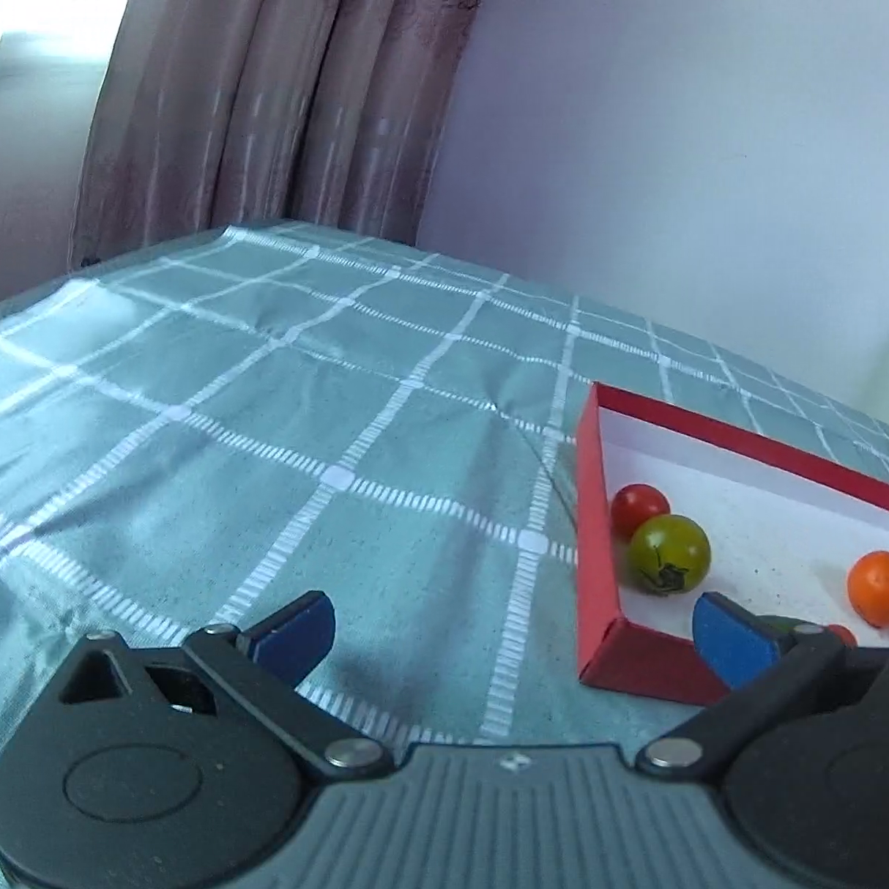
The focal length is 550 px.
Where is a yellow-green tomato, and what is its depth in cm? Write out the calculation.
Position in the image: (670, 547)
Opposite edges: (669, 514), (669, 593)
Span in pixels = 593 - 514 = 79 px
True span ≈ 3.2 cm
Distance from the camera = focal length · true span / span in pixels = 550 · 3.2 / 79 = 22.3 cm
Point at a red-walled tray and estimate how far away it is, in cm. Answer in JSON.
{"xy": [630, 434], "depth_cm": 32.2}
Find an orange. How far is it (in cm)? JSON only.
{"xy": [882, 583], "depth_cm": 23.4}
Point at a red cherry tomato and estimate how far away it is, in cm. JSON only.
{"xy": [638, 500], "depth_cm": 24.1}
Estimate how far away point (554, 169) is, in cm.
110.7
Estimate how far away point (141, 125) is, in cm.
54.5
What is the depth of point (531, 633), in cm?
18.7
